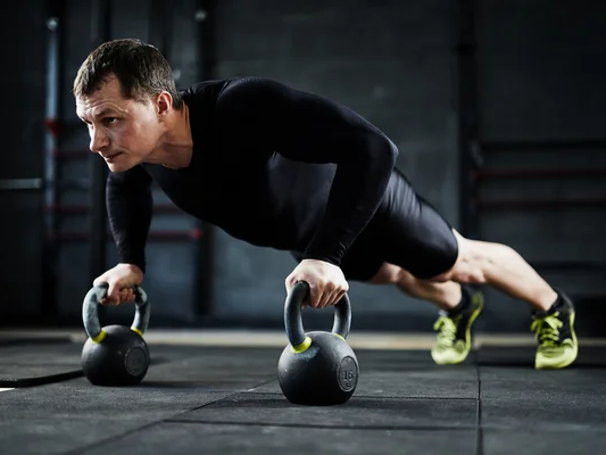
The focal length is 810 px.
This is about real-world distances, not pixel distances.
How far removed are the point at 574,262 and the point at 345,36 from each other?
87.9 inches

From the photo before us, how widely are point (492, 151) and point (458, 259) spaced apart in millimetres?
3370

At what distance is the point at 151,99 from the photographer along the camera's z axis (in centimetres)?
191

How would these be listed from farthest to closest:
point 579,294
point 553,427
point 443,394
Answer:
point 579,294 → point 443,394 → point 553,427

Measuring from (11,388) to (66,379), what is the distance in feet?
0.74

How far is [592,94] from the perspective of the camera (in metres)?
5.56

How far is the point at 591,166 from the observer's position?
5532mm

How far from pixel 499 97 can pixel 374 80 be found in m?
0.87

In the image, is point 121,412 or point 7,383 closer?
point 121,412

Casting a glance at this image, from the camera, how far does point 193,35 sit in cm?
602

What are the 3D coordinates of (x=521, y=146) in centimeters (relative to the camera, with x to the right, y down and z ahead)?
(147, -55, 553)

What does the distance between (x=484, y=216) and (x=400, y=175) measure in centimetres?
340

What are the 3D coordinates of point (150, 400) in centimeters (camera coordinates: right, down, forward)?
(-35, 39, 184)

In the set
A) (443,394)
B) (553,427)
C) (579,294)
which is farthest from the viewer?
(579,294)

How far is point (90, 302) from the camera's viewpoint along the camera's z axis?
204 cm

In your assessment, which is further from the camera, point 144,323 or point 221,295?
point 221,295

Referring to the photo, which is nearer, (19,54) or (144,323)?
(144,323)

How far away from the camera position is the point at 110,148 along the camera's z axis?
190 cm

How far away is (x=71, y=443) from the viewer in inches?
51.4

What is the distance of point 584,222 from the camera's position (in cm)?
549

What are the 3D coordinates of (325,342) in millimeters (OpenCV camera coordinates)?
(48, 242, 1709)

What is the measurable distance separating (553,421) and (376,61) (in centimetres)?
453

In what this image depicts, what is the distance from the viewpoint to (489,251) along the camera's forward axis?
2527mm
